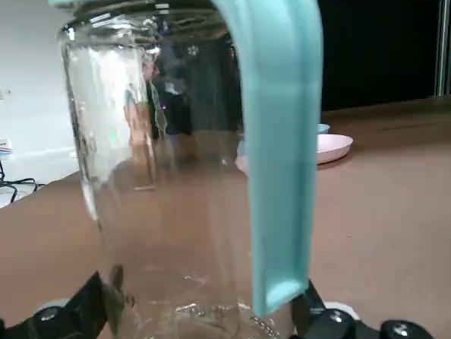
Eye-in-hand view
I need to point straight at the jar at x=165, y=203. How much left/right, how much up/down?
Left by 11 millimetres / up by 46 millimetres.
How far is the jar at x=165, y=203 from me, looking through this camera?
Around 108 millimetres.
